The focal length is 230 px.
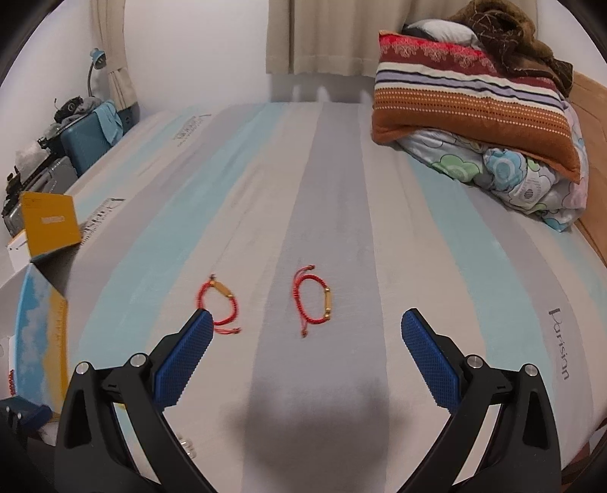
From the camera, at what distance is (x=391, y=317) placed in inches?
10.92

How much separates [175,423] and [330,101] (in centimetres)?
118.8

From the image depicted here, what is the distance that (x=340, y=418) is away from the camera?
0.194m

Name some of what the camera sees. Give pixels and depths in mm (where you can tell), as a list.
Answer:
- striped cloth pillow (470, 99): 408 mm
- fuzzy brown blanket (504, 30)
- matt woven cloth mattress cover (334, 197): 464 mm
- printed quilt (504, 178): 429 mm

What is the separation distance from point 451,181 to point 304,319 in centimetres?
57.0

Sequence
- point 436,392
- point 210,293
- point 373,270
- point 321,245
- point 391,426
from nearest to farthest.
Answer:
point 436,392, point 391,426, point 210,293, point 373,270, point 321,245

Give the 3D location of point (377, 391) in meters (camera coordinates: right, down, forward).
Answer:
(0.074, 0.158, 0.213)

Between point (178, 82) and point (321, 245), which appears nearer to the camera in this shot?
point (321, 245)

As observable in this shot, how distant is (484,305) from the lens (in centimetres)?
27.7

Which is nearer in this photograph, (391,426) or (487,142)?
(391,426)

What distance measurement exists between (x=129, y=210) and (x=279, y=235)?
404mm

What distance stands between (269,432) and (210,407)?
0.070 metres

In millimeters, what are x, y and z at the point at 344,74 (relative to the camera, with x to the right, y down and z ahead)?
(136, -678, 727)

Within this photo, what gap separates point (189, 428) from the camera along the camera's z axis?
17.1 cm

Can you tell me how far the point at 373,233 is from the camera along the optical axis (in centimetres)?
39.1

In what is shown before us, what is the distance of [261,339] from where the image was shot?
0.837 ft

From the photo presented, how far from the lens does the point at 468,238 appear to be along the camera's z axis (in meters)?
0.387

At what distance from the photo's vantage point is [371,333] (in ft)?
0.864
